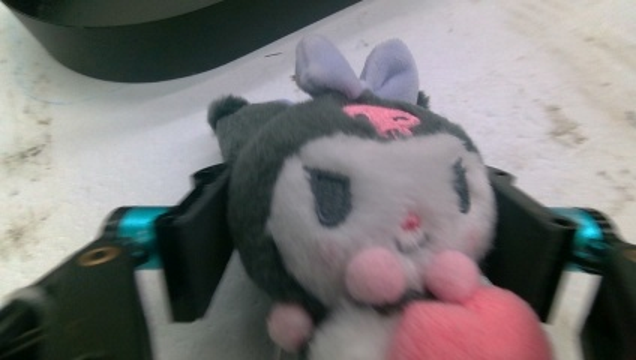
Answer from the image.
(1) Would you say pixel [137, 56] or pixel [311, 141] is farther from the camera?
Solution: pixel [137, 56]
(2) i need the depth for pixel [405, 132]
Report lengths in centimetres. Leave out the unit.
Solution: 6.9
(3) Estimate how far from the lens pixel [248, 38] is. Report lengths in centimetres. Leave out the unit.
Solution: 15.8
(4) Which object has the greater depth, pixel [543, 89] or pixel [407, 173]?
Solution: pixel [543, 89]
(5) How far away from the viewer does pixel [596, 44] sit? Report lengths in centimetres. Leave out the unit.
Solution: 16.1
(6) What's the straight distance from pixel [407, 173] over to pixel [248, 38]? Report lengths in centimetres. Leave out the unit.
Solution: 12.6
